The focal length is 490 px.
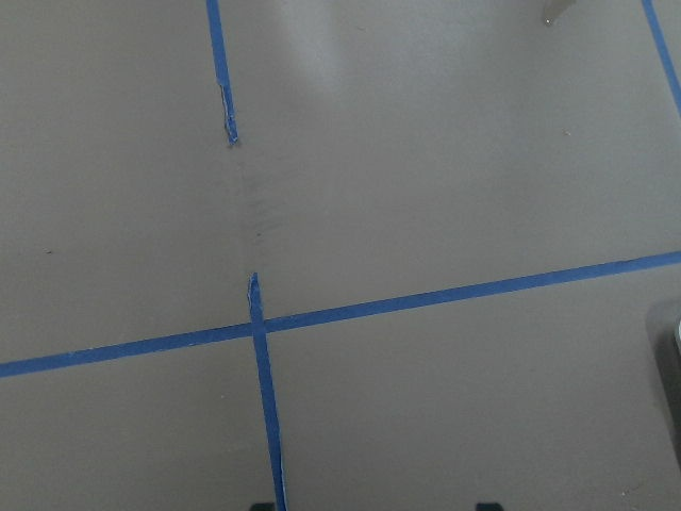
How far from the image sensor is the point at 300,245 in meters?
0.390

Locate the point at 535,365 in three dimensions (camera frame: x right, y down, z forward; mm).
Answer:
(152, 84, 386)

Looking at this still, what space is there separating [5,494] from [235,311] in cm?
19.8

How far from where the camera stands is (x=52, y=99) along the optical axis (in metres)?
0.396

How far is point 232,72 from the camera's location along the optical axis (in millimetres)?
414

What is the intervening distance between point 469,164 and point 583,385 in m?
0.198

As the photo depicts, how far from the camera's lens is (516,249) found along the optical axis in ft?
1.325

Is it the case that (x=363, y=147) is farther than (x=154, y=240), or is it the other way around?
(x=363, y=147)

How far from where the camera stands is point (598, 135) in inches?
16.96

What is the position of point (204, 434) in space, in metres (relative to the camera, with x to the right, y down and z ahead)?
(-0.098, 0.127, 0.356)

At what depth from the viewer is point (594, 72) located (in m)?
0.443

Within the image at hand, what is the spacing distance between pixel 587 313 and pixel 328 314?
20.9 cm

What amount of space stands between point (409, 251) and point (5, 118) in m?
0.336

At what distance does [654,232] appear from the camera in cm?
41.7

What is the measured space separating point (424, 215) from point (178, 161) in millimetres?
202

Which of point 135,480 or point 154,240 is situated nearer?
point 135,480

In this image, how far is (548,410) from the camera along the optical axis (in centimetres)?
38.0

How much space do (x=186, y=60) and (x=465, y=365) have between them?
0.336 meters

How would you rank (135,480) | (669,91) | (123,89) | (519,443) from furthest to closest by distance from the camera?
1. (669,91)
2. (123,89)
3. (519,443)
4. (135,480)

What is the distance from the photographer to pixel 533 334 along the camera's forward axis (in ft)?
1.283

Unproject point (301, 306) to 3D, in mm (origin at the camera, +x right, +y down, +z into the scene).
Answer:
(-30, 37, 380)

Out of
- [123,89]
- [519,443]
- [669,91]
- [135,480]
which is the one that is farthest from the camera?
[669,91]
